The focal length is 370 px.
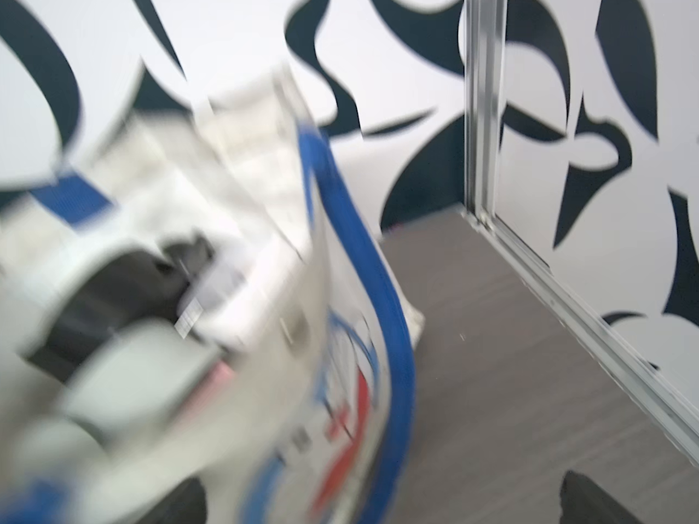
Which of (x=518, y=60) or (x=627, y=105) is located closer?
(x=627, y=105)

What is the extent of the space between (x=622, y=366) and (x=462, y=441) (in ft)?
0.521

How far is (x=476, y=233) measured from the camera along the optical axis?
0.472 metres

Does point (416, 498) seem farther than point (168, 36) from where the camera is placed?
No

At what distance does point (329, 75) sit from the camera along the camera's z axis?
41.7 centimetres

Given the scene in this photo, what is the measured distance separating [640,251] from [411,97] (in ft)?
0.969

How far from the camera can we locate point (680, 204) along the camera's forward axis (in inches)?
10.54

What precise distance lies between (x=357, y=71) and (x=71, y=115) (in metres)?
0.283

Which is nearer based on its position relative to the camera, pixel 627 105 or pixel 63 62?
pixel 627 105

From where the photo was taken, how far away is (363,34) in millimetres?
403

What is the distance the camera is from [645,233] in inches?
12.04

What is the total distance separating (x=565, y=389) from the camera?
29.3 centimetres

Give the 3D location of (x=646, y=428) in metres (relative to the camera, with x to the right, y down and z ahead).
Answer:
(0.233, 0.121, 0.255)

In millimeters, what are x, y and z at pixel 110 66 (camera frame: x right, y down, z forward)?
(-219, -169, 384)

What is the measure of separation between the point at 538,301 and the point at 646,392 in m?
0.124

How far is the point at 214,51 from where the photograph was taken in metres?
0.393

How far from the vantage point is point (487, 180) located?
0.490 m
